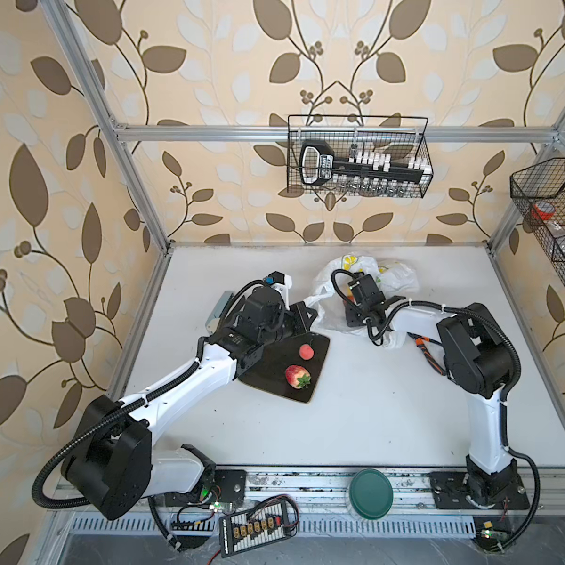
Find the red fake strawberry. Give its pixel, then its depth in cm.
(298, 377), 86.2 cm
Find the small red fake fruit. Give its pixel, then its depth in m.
(306, 351), 0.928 m
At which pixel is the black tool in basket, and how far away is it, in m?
(319, 164), 0.858 m
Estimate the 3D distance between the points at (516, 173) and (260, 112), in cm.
66.7
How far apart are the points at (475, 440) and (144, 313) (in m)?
0.978
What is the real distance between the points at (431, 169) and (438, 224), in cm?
39.7
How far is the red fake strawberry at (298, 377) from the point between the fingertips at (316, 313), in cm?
17.5
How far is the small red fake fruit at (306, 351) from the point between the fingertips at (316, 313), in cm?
15.8
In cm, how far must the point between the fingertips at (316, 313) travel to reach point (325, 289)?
6.9
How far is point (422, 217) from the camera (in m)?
1.183
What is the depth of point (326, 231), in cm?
122.4
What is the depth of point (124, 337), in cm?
105.1
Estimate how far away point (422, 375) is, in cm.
92.7
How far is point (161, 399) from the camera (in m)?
0.470
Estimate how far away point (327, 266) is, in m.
0.894
